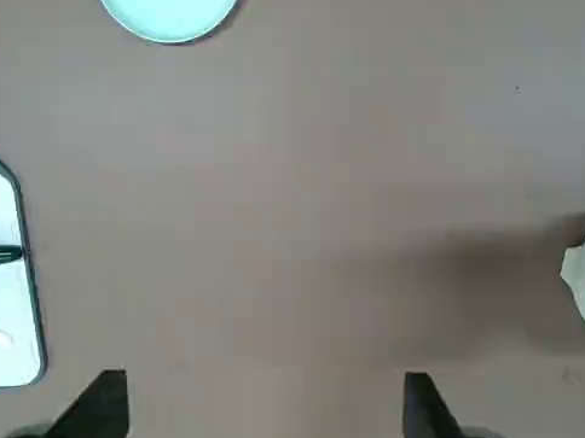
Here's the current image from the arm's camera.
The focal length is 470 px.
1. How far from the surface at (440, 280) is the surface at (308, 246)? Reply in plain English.
The straight-line distance between the surface at (308, 246) and the surface at (440, 280) is 18 cm.
2. depth from camera for the surface at (440, 280)
Reply in plain English.
Relative to the camera, the surface at (440, 280) sits at a depth of 62 cm.
3. In three-dimensional space, how far apart are the surface at (559, 288) and the surface at (282, 147)? Reply in plain English.
Measured in 3D, the distance from the surface at (559, 288) to the surface at (282, 147) is 41 cm.
4. Based on this photo, what's the distance between the surface at (127, 73) and the surface at (569, 215)? Reply in plain English.
The surface at (127, 73) and the surface at (569, 215) are 60 cm apart.
5. I need to know: is the surface at (127, 73) over 30 cm from the camera?
yes
